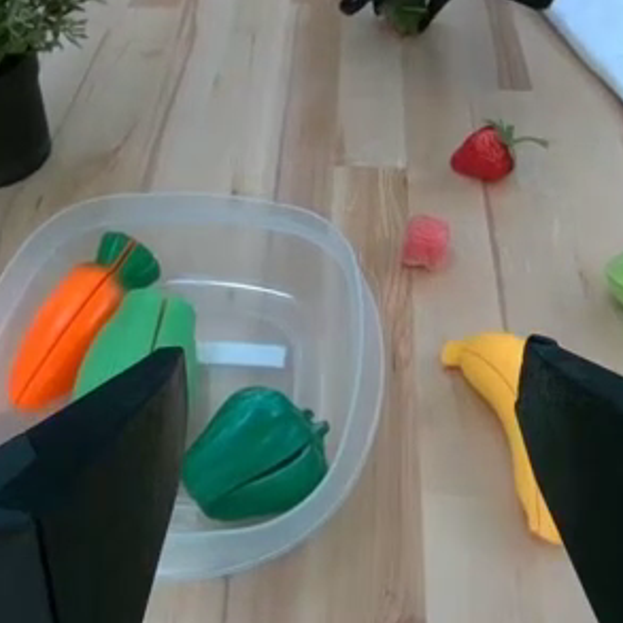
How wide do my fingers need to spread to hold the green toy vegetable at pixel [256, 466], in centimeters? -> 4.4 centimeters
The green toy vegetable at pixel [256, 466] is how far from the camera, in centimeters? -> That's 25.4 centimeters.
